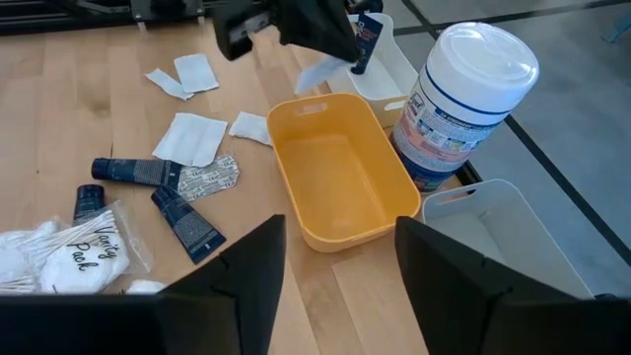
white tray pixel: (394, 69)
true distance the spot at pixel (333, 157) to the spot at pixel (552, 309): 44.0cm
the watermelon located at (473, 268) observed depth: No watermelon in this image
